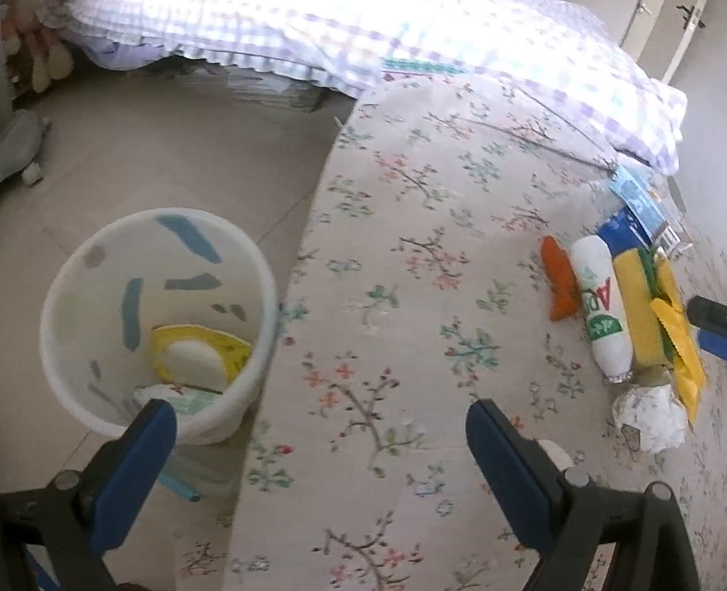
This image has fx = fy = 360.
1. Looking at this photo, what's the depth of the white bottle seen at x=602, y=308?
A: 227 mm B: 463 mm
A
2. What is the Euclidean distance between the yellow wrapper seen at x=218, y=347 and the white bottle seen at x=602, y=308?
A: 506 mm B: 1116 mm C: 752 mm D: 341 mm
D
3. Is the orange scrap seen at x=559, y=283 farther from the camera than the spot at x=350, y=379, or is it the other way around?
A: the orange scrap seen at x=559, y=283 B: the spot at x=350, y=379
A
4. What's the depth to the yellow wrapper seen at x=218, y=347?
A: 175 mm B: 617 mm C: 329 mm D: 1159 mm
C
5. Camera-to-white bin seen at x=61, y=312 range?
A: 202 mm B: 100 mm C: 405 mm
A
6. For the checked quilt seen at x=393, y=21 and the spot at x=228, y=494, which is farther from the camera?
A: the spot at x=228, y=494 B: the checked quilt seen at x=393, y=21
B
